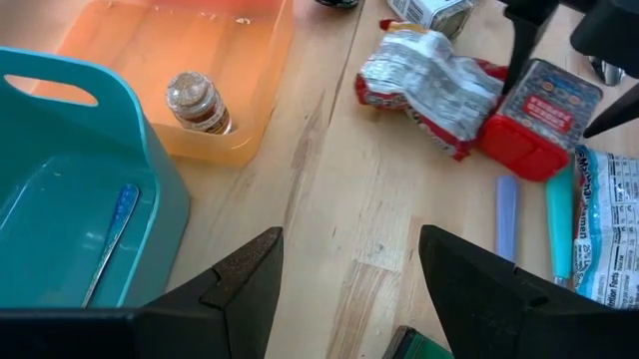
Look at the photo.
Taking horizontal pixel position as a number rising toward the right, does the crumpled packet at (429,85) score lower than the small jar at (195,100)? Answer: No.
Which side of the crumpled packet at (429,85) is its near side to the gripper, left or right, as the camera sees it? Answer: Left.
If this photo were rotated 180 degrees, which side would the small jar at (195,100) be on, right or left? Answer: Right.
